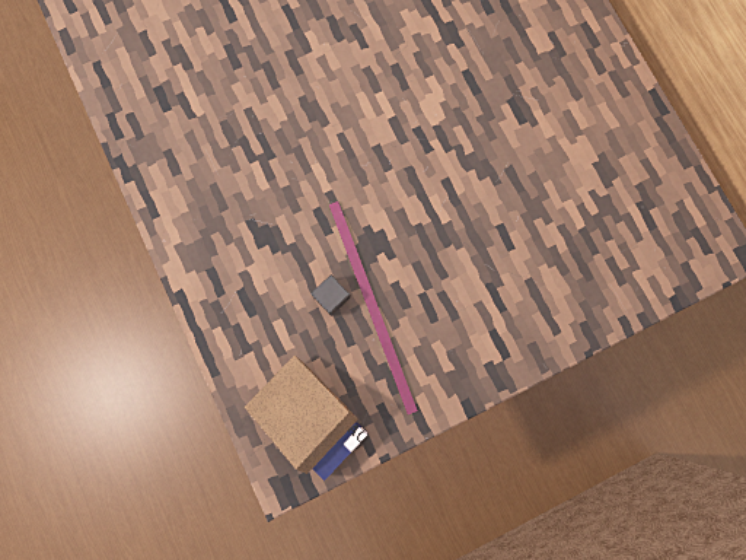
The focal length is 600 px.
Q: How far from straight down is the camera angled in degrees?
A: 9°
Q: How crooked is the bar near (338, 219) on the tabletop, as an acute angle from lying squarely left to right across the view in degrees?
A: 69°
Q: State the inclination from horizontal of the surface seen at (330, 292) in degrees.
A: 0°
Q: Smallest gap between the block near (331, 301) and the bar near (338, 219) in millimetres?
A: 14 mm
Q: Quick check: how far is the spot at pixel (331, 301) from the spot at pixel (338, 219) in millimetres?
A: 107 mm
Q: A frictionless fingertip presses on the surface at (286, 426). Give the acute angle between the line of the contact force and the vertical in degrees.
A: 26°
